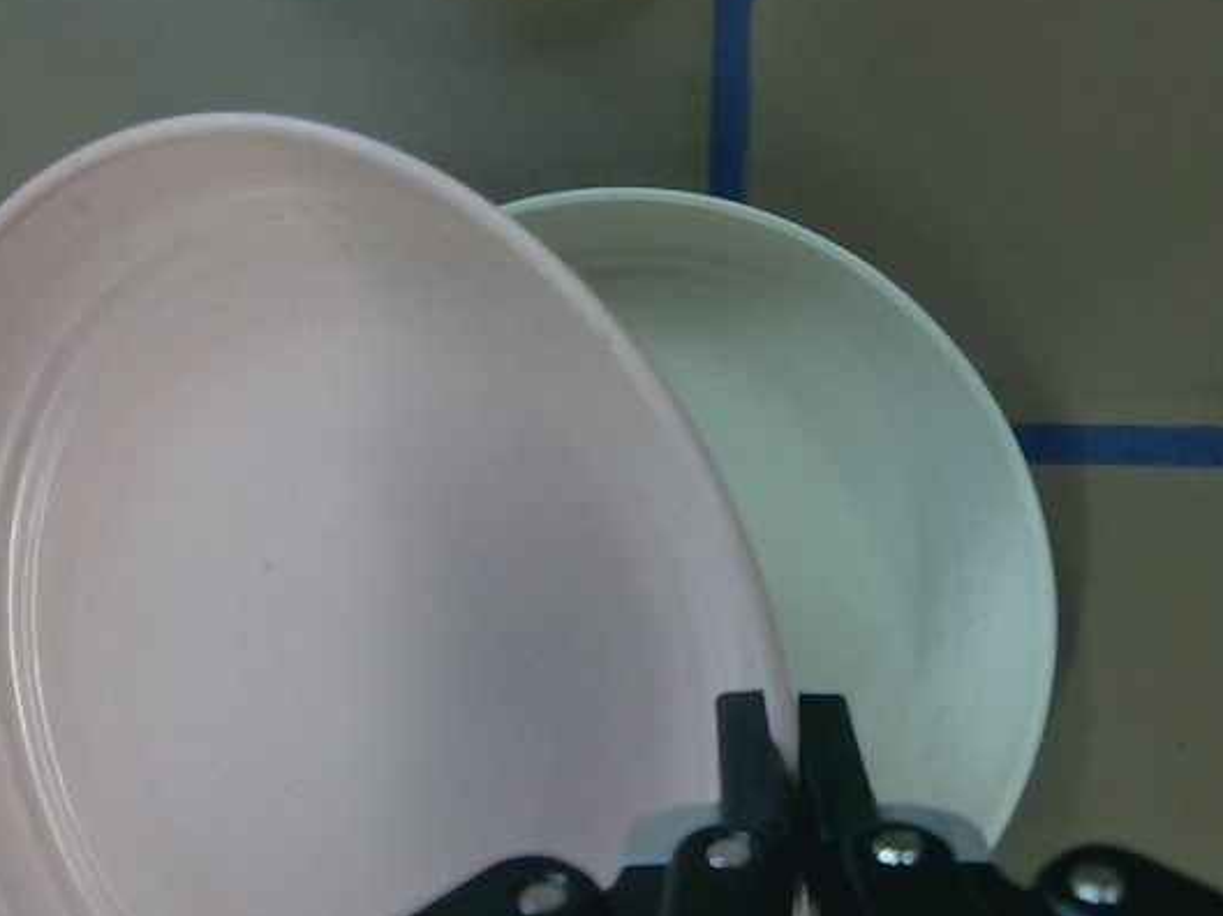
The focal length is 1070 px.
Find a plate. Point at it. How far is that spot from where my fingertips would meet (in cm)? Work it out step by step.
Where the fingertips would meet: at (780, 761), depth ≈ 16.0 cm
Plate: at (868, 459), depth ≈ 25.2 cm
Forward = object depth − fingertip depth = 25.2 − 16.0 = 9.2 cm
Right of the fingertips ≈ 2.8 cm
Down from the fingertips ≈ -3.8 cm
Straight-line distance = √(forward² + right² + down²) = √(9.2² + 2.8² + (-3.8)²) = 10.3 cm
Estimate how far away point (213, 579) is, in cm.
20.9
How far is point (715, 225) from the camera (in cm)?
24.2
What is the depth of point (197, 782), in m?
0.213
